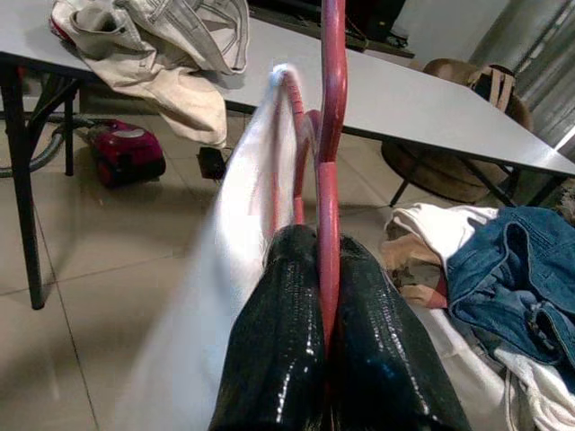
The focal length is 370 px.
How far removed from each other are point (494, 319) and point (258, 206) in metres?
0.37

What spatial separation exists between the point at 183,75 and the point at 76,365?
0.77 meters

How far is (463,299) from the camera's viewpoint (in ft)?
1.45

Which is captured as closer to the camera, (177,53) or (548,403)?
(548,403)

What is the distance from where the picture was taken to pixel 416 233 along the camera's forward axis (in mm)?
521

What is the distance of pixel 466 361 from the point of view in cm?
42.7

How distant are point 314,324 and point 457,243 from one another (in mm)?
504

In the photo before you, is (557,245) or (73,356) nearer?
(557,245)

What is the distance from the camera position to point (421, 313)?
0.47 metres

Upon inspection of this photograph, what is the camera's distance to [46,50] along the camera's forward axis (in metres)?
0.57

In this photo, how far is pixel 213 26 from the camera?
71.8 cm

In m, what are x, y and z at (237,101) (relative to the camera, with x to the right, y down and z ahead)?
(-0.099, -0.218, 0.711)

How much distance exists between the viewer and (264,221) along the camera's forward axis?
0.15 meters

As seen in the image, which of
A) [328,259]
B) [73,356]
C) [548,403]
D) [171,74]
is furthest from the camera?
[73,356]

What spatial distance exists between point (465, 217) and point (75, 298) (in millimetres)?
1051

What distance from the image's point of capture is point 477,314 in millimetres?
423

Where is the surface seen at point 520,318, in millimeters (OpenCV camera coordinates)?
(260, 119, 404)

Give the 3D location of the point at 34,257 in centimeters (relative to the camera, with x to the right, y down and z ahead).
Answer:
(-63.8, 11.4, 90.7)

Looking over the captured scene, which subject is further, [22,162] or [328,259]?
[22,162]

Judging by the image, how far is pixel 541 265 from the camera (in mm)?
507

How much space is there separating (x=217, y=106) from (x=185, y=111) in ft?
0.21

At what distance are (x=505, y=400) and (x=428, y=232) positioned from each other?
218mm

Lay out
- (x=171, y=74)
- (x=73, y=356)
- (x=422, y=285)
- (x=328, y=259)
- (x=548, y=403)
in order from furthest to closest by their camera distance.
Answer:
(x=73, y=356)
(x=171, y=74)
(x=422, y=285)
(x=548, y=403)
(x=328, y=259)
